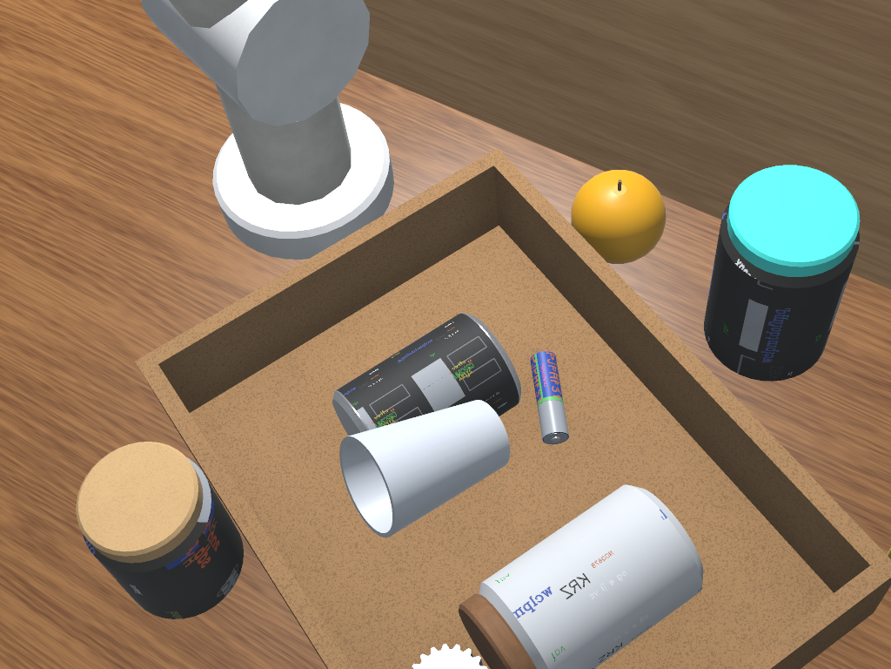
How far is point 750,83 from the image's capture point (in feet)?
3.62

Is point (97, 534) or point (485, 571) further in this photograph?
point (485, 571)

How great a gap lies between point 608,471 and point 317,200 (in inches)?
12.00

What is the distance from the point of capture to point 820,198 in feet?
2.47

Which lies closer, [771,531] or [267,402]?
[771,531]

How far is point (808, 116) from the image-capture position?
1.09 m

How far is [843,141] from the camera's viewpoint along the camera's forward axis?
109.5 cm

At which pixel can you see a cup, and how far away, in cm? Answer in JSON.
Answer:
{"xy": [421, 462], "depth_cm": 72.2}

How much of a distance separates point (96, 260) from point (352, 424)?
0.984 feet

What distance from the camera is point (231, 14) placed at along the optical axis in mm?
750

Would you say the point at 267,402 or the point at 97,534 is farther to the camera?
the point at 267,402

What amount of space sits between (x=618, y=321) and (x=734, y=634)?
0.22 meters

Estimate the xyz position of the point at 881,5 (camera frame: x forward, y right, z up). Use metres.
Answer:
(0.957, 0.346, 0.260)

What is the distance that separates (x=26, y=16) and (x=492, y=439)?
2.161ft

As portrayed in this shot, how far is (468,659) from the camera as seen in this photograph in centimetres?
74.3

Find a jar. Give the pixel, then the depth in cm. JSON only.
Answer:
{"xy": [780, 271], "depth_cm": 73.6}

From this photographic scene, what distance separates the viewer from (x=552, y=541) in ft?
2.38

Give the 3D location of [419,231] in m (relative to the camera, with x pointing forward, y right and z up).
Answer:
(0.880, -0.019, 0.075)

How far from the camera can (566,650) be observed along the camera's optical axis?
691mm
